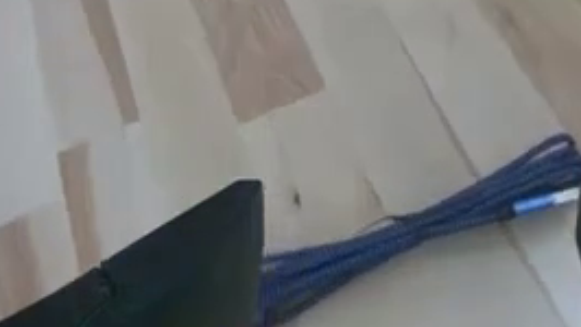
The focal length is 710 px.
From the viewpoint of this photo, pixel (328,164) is 33 centimetres away.
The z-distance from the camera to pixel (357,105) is 34 centimetres.
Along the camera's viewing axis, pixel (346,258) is 29 centimetres out.
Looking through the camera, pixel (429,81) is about 33 centimetres away.
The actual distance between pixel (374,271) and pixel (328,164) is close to 5 centimetres.
